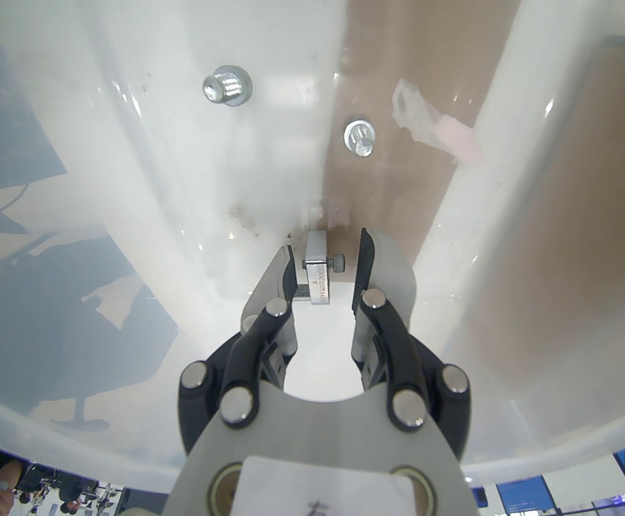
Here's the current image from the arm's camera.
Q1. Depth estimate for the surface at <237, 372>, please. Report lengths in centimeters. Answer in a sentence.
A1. The estimated depth of the surface at <237, 372> from the camera is 6.6 centimeters.

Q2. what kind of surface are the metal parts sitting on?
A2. a shiny, whitish, see-through plastic-looking surface

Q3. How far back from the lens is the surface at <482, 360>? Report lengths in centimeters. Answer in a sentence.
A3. The distance between the lens and the surface at <482, 360> is 14.4 centimeters.

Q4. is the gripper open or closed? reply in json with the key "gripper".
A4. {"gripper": "open"}

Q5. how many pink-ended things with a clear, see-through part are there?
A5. there is one.

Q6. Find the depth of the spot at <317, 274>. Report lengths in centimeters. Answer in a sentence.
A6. From where the picture was taken, the spot at <317, 274> is about 11.5 centimeters away.

